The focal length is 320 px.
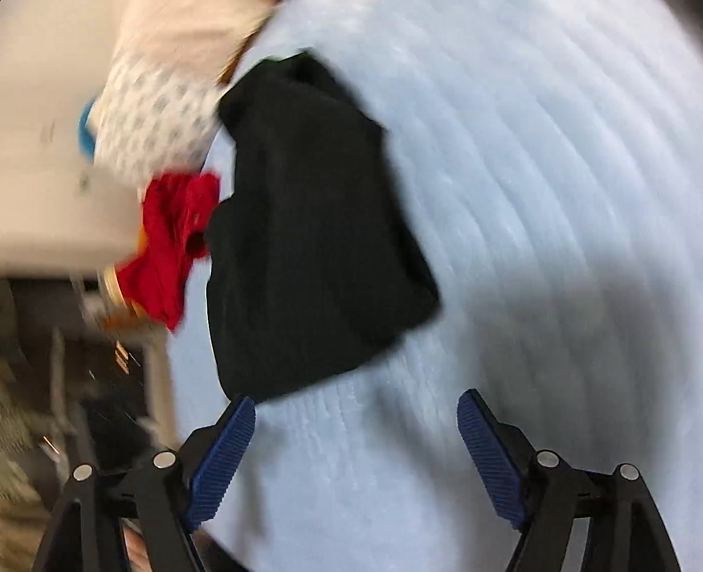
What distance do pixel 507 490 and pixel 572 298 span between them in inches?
3.37

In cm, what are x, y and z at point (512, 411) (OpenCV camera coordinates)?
(7.7, 5.8, 12.7)

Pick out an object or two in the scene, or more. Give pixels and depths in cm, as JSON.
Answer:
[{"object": "red garment", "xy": [172, 247], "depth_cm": 64.6}]

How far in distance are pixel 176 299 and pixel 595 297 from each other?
74.6 cm

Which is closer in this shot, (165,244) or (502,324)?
(502,324)

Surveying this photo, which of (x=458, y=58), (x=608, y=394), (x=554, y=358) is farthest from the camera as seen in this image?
(x=458, y=58)

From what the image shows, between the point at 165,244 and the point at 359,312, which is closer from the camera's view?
the point at 359,312

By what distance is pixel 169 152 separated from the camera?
62.1 cm

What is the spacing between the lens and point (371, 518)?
19.5 cm

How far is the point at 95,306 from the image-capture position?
1.454 meters

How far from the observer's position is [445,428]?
0.157m

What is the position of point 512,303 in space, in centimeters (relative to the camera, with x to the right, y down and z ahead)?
(7.5, 0.7, 13.4)

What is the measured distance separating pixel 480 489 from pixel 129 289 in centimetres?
95.3

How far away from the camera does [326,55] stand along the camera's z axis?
0.954ft

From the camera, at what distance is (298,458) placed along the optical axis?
278mm

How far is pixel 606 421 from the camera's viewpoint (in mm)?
90

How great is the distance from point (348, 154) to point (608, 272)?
6.41 inches

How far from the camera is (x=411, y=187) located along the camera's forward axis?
0.186m
